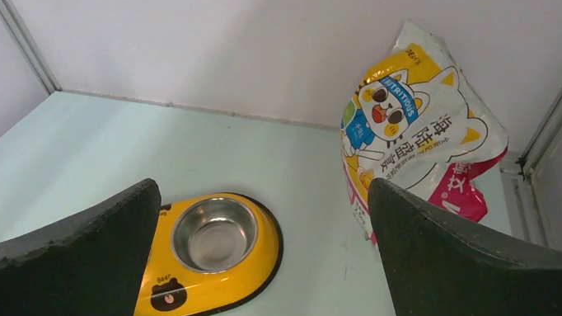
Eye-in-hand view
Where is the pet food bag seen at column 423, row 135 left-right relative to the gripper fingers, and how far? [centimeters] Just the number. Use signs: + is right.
20.4
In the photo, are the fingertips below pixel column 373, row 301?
no
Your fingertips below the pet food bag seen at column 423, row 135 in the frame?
yes
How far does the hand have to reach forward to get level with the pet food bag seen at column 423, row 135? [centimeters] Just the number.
21.0
